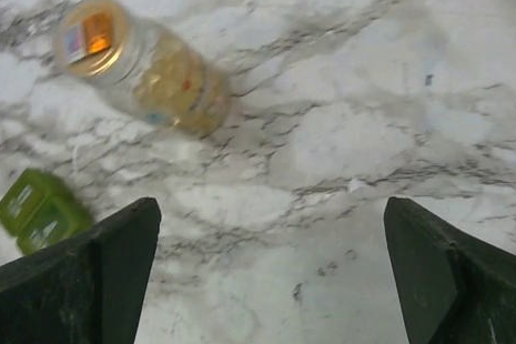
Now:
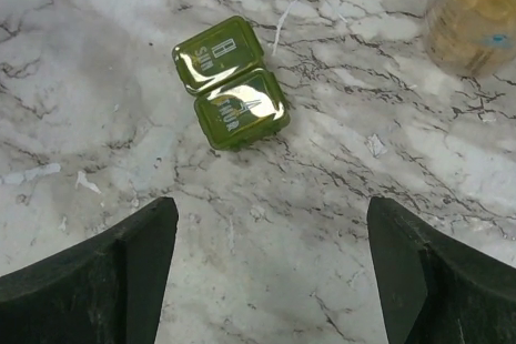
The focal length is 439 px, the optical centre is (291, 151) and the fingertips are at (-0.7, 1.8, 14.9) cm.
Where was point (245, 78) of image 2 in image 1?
[43, 209]
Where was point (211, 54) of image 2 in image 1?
[17, 203]
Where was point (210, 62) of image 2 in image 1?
[18, 209]
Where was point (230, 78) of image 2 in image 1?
[34, 214]
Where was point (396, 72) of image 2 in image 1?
[157, 155]
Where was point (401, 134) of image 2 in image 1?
[173, 200]
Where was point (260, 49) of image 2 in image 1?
[57, 182]
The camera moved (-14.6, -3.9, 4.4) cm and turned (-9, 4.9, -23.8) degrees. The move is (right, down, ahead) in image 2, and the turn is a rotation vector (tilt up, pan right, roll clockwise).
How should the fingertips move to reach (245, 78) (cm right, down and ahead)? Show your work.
Match in image 1: (43, 209)
Lens distortion: small
Without the rotation = (43, 209) rotated by (9, -4.9, 23.8) degrees = (1, 23)
Shift in x = 1 - 245 = -244 px
Pixels from centre = 1 - 291 = -290 px
Depth = (focal length · move right - pixels from centre · move ahead) / shift = (439 · (-14.6) - (-290) · 4.4) / (-244) = (-6409.4 - (-1276)) / (-244) = -5133.4 / (-244) = 21.0 cm
Right of the camera = (x - centre x) · depth / focal length = (245 - 291) · 21.0 / 439 = -2.2 cm
Down from the camera = (y - centre y) · depth / focal length = (78 - 151) · 21.0 / 439 = -3.5 cm
Offset = (right, down, depth) - fingertips = (-2.2, -3.5, 21.0) - (-0.7, 1.8, 14.9) = (-1.5, -5.3, 6.1) cm
Is that point where the fingertips would close? no
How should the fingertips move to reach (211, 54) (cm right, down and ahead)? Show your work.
Match in image 1: (17, 203)
Lens distortion: small
Without the rotation = (17, 203) rotated by (9, -4.9, 23.8) degrees = (-25, 5)
Shift in x = -25 - 211 = -236 px
Pixels from centre = -25 - 291 = -316 px
Depth = (focal length · move right - pixels from centre · move ahead) / shift = (439 · (-14.6) - (-316) · 4.4) / (-236) = (-6409.4 - (-1390.4)) / (-236) = -5019 / (-236) = 21.3 cm
Right of the camera = (x - centre x) · depth / focal length = (211 - 291) · 21.3 / 439 = -3.9 cm
Down from the camera = (y - centre y) · depth / focal length = (54 - 151) · 21.3 / 439 = -4.7 cm
Offset = (right, down, depth) - fingertips = (-3.9, -4.7, 21.3) - (-0.7, 1.8, 14.9) = (-3.2, -6.5, 6.4) cm
Is that point where the fingertips would close? no
